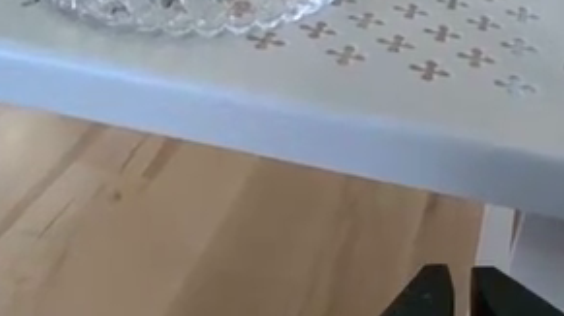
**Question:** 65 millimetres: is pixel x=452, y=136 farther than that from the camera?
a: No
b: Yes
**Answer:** b

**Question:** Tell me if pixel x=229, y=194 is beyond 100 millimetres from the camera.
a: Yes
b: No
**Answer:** a

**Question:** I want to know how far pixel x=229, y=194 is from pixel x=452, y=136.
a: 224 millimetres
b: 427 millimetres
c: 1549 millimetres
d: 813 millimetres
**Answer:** a

